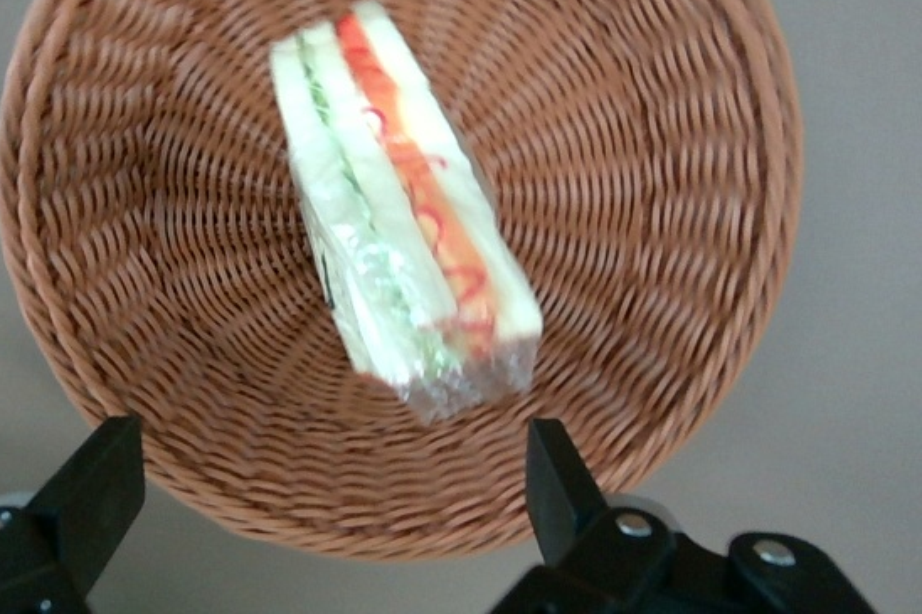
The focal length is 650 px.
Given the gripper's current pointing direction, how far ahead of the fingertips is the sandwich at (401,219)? 2.9 centimeters
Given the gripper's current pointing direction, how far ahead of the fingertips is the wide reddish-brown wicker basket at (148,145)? 12.4 centimeters
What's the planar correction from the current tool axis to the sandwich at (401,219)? right 1.6 centimeters / up 4.8 centimeters
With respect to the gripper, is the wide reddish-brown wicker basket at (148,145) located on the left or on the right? left
